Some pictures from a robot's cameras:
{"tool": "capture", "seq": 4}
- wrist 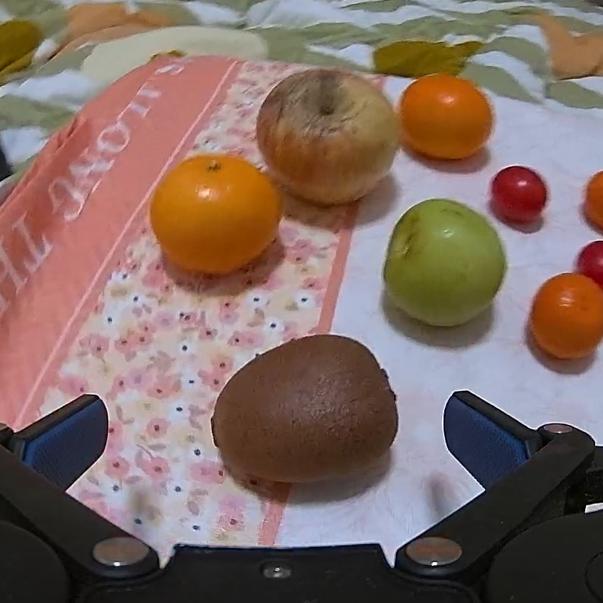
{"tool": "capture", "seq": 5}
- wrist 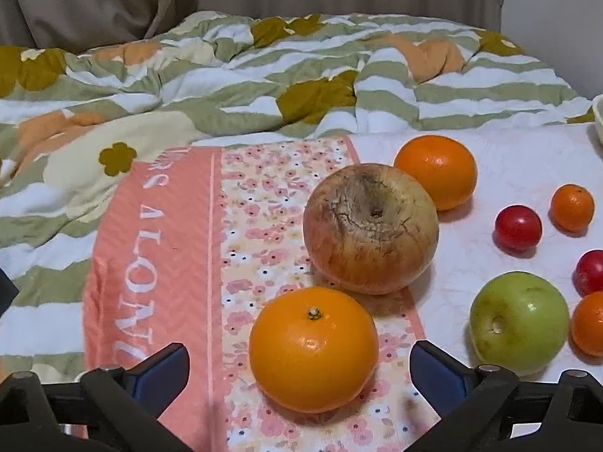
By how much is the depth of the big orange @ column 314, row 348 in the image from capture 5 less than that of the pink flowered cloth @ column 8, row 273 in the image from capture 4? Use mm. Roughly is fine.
74 millimetres
